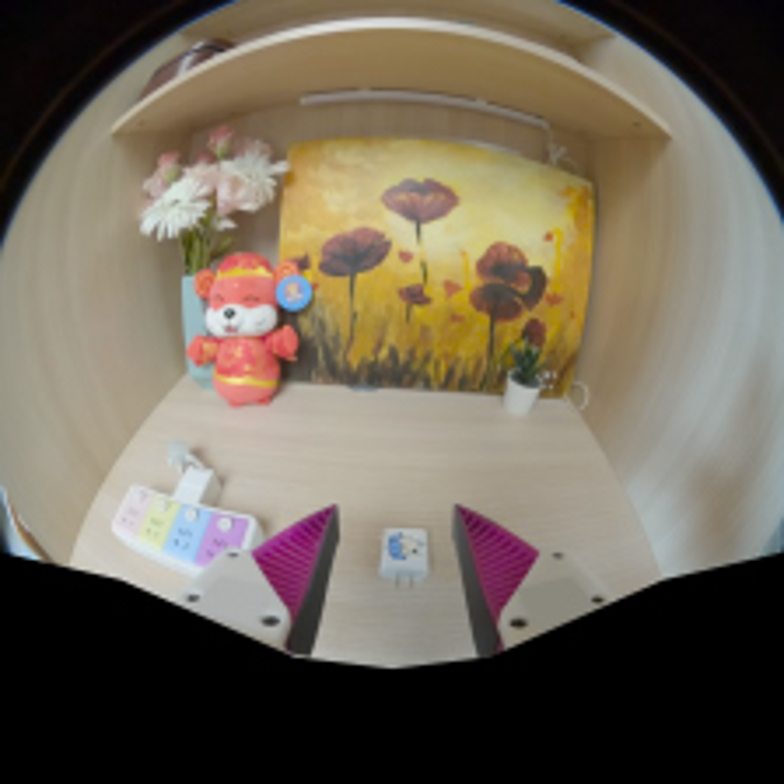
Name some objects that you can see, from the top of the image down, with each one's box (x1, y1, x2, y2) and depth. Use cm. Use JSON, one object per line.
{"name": "poppy flower painting", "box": [280, 136, 595, 396], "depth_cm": 45.6}
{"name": "pink flower", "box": [186, 164, 220, 192], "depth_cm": 30.1}
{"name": "pink flower", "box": [217, 175, 259, 217], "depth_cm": 33.9}
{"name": "white flower", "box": [140, 178, 210, 242], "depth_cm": 30.2}
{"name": "red plush toy", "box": [186, 252, 298, 406], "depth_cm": 43.9}
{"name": "blue vase", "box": [182, 276, 214, 388], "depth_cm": 42.9}
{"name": "small potted plant", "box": [504, 318, 546, 416], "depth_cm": 47.8}
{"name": "white plug", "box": [168, 441, 220, 504], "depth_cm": 29.9}
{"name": "colorful power strip", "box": [112, 486, 262, 574], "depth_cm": 23.4}
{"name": "white charger", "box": [378, 528, 430, 588], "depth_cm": 26.8}

